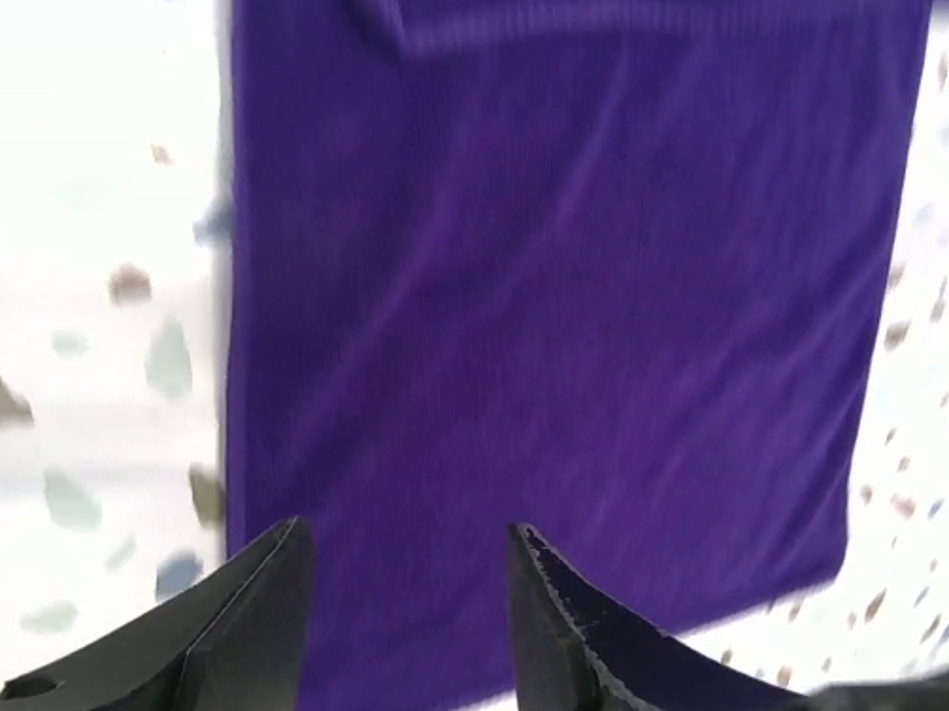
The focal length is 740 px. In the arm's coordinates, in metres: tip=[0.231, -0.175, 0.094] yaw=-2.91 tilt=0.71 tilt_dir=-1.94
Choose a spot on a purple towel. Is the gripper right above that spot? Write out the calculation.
Purple towel: pixel (568, 278)
Spot straight below the gripper: (294, 431)
Offset right in the image ~ 0.096 m
Offset up in the image ~ 0.042 m
Image right, in the arm's axes = (cos(yaw), sin(yaw)) = (cos(-2.91), sin(-2.91)) = (-0.973, -0.230)
Image up, in the arm's axes = (-sin(yaw), cos(yaw)) = (0.230, -0.973)
Move = offset right * image right + offset up * image up = 0.096 * (-0.973, -0.230) + 0.042 * (0.230, -0.973) = (-0.084, -0.063) m
Target = tip + move = (0.231, -0.175) + (-0.084, -0.063) = (0.147, -0.238) m
Length of the move = sqrt((-0.084)**2 + (-0.063)**2) = 0.105 m
Lined up (within 0.02 m)? 0.105 >= 0.02, so no
